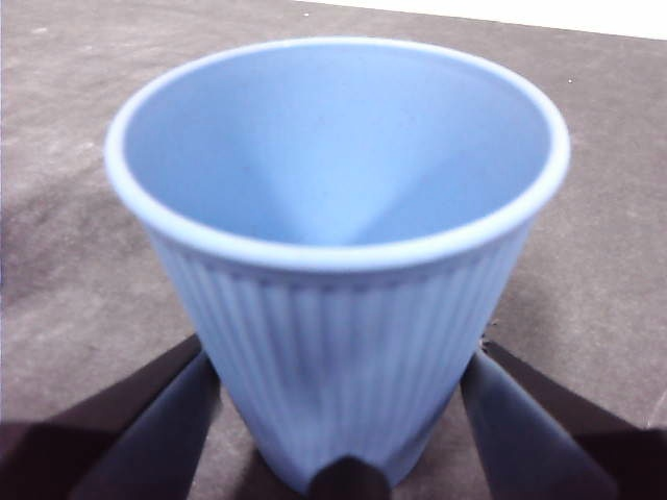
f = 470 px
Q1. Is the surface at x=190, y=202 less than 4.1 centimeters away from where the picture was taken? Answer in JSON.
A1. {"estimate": false}

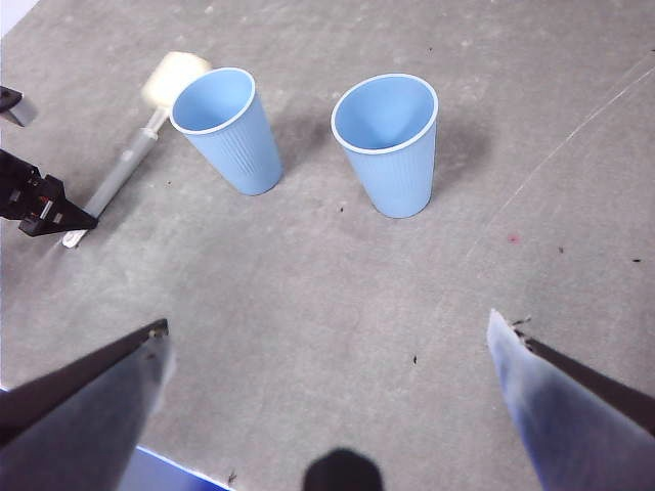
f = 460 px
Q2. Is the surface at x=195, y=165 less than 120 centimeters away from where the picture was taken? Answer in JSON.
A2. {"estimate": true}

